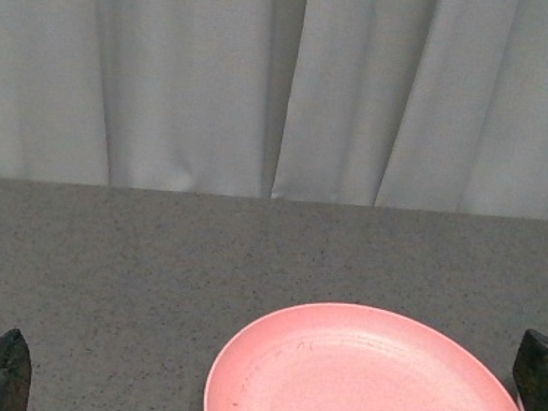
Prompt: Depth estimate for the spot at (472, 31), please. (Unit: centimeters) Just the number.
Response: 62.8

Prompt: Where along the depth axis is the spot at (47, 361), counting from the camera in centimeters? Just the number.
Response: 45.2

Prompt: Tell me if the spot at (28, 219) is farther away than the spot at (444, 210).
Response: nope

Prompt: Tell me the distance from the camera to the spot at (519, 35). (Unit: centimeters) Just the number.
Response: 65.0

